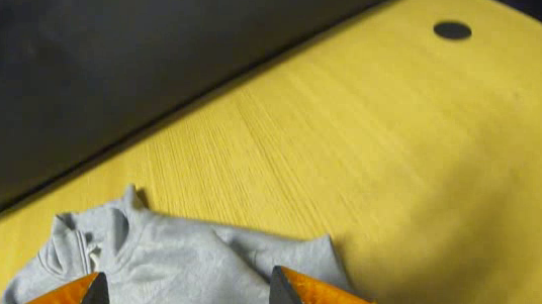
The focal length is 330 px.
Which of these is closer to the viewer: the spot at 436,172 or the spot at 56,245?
spot at 436,172

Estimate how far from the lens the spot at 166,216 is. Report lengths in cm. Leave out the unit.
32.6

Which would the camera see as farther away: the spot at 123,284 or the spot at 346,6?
spot at 346,6

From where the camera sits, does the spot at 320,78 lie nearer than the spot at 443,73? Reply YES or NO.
NO

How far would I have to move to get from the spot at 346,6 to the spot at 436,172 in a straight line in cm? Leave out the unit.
30.2

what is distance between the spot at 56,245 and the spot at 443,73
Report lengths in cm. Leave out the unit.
54.3

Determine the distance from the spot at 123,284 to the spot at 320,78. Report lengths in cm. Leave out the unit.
37.1

